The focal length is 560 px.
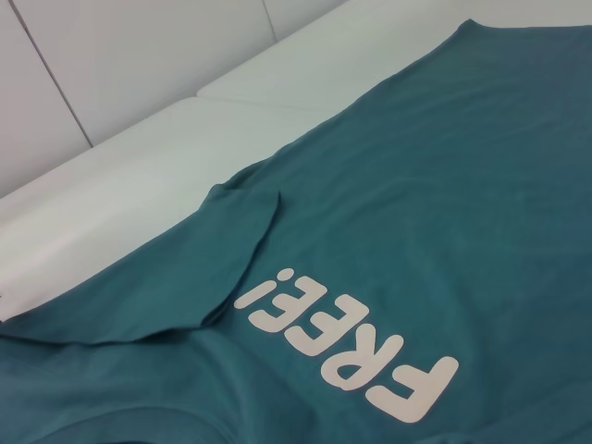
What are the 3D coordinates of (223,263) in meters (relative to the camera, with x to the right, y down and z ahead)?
(-0.064, 0.033, 0.459)

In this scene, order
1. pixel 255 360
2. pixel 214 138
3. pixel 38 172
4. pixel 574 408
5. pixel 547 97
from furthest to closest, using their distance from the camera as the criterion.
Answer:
pixel 38 172 → pixel 214 138 → pixel 547 97 → pixel 255 360 → pixel 574 408

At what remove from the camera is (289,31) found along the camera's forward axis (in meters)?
1.036

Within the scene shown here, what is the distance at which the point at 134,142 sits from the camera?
80.6 cm

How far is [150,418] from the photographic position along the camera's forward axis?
33.1 cm

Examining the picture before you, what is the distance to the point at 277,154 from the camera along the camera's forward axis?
0.595 m

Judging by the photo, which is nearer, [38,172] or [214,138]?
[214,138]

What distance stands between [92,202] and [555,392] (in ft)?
1.816

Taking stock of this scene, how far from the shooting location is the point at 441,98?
1.946ft

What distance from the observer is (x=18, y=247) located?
0.625m

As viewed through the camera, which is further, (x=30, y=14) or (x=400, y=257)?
(x=30, y=14)

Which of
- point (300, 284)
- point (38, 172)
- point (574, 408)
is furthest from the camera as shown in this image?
point (38, 172)

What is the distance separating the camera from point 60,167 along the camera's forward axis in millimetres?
813

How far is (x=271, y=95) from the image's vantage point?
789 mm

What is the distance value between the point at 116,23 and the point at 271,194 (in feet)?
1.573

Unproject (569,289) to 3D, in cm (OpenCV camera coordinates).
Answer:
(15.2, 3.7, 32.1)

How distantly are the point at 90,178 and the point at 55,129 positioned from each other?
5.47 inches

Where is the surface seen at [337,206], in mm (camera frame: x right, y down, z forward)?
(31, -14, 481)

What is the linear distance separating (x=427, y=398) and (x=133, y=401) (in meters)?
0.179

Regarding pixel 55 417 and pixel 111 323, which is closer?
pixel 55 417

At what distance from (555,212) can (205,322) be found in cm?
25.1

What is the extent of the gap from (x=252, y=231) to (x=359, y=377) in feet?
0.682

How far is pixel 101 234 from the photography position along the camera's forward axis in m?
0.587
